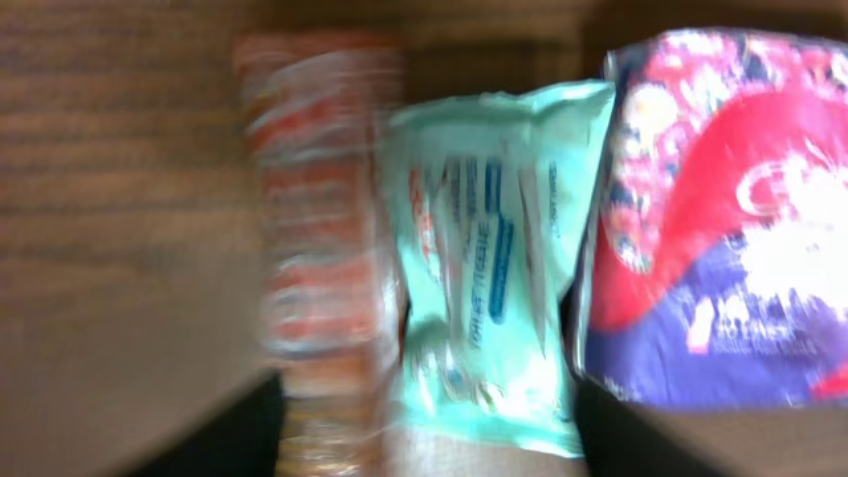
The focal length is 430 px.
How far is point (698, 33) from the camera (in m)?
0.122
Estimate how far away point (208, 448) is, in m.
0.061
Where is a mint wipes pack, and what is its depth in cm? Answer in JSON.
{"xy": [490, 157], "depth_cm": 13.1}
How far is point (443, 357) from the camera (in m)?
0.144
